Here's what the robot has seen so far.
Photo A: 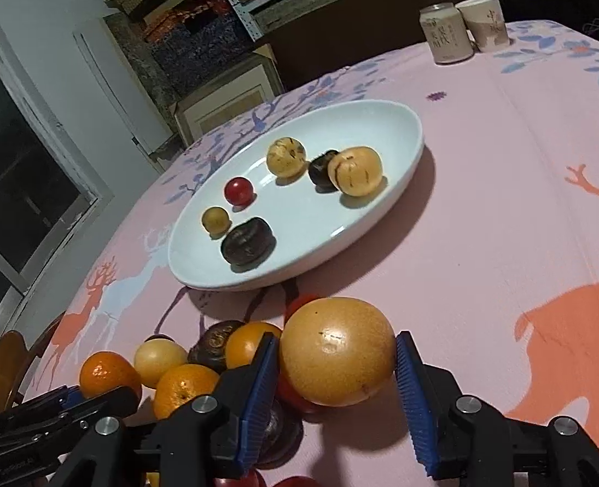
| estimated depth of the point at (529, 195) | 17.8cm |
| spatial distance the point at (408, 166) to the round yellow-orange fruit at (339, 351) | 14.2cm |
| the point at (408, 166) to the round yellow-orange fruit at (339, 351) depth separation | 9.8cm |
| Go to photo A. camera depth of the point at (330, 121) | 36.4cm |
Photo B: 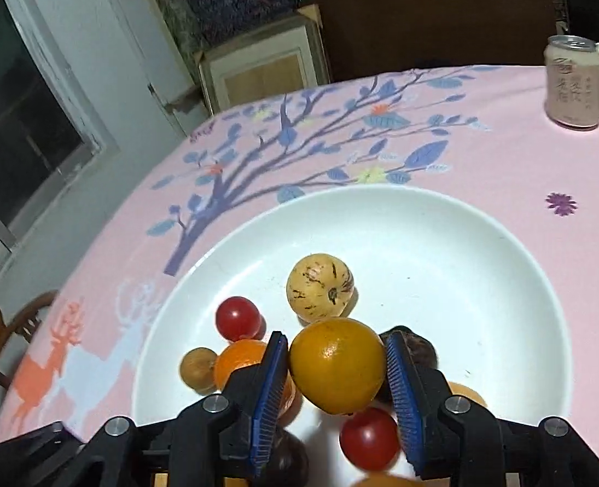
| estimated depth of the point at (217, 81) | 138.4cm |
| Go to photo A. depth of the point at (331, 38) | 118.3cm |
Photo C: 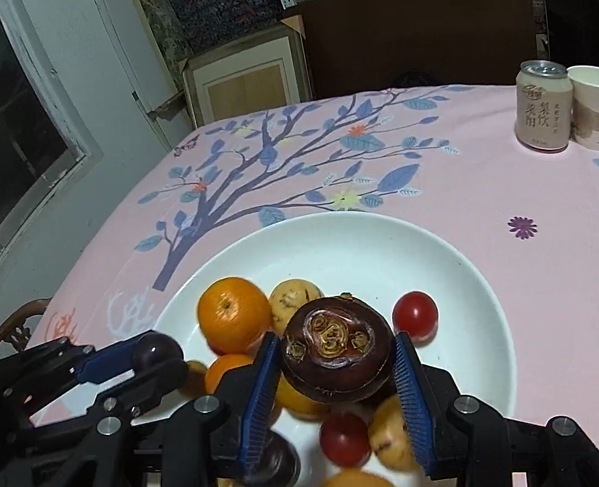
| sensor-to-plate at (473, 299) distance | 18.1cm |
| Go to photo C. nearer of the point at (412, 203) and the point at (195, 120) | the point at (412, 203) |
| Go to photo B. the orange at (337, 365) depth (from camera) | 10.6cm |
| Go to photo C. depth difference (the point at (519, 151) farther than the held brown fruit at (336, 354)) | 19.3cm |
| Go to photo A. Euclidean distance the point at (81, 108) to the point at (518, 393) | 174.0cm |
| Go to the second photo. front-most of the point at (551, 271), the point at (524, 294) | the point at (524, 294) |
